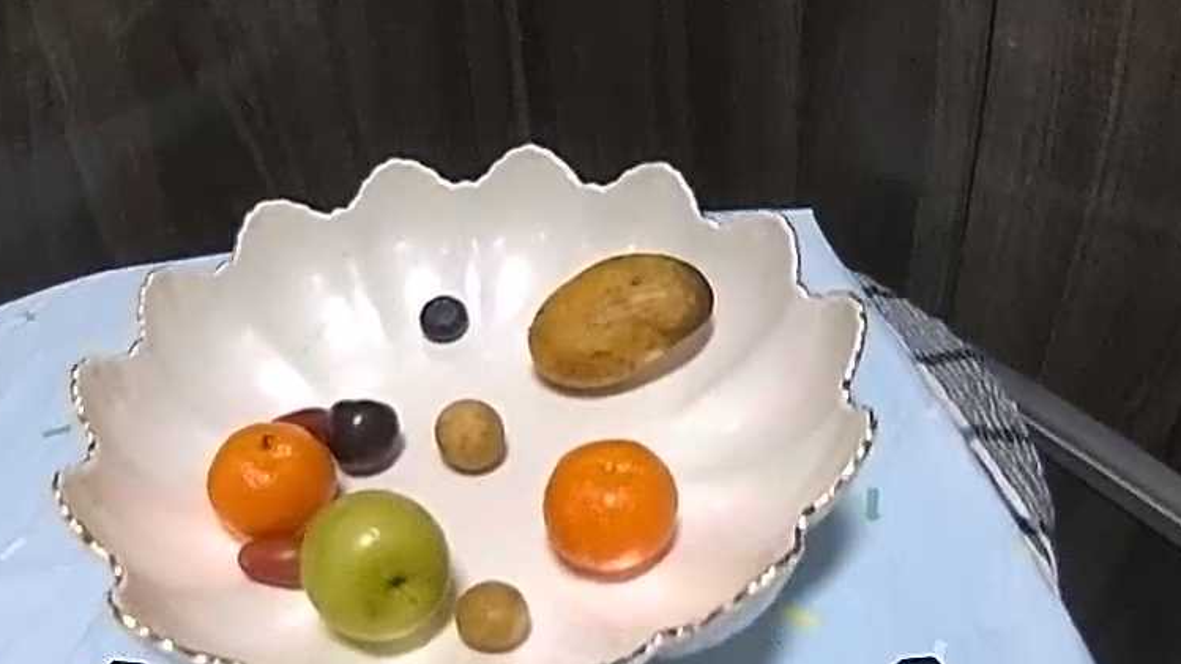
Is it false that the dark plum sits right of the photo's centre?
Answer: yes
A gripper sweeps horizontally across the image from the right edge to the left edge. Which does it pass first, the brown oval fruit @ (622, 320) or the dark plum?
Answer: the brown oval fruit
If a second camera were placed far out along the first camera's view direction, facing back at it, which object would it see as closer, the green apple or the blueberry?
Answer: the blueberry
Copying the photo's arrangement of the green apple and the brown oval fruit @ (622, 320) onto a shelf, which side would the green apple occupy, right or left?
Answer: left
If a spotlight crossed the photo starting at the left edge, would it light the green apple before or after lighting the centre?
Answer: before
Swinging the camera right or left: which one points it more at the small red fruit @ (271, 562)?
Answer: left
